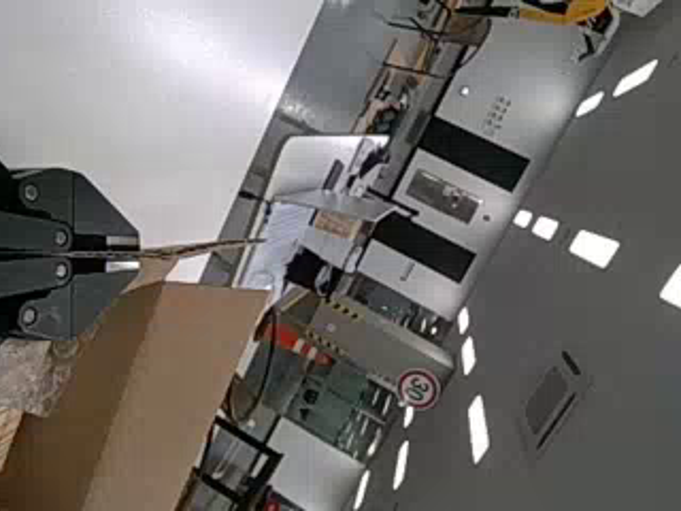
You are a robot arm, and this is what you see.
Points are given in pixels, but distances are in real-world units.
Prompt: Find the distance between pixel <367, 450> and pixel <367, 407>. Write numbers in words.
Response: one hundred two centimetres

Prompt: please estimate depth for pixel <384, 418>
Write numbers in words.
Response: one thousand ninety-three centimetres

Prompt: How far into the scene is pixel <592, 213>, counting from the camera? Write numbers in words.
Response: five hundred fifty-three centimetres

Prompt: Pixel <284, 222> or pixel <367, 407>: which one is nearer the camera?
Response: pixel <284, 222>

